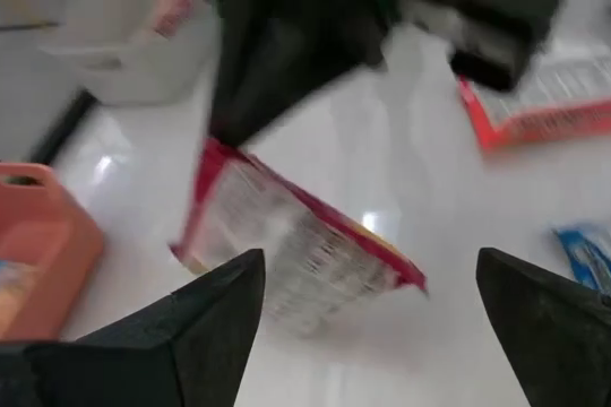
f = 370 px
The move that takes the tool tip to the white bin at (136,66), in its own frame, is 231 mm to the left, 65 mm up and 320 mm forward.
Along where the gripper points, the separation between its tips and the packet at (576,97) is 212 mm.
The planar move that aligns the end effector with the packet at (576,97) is 180 mm to the right and 38 mm up.
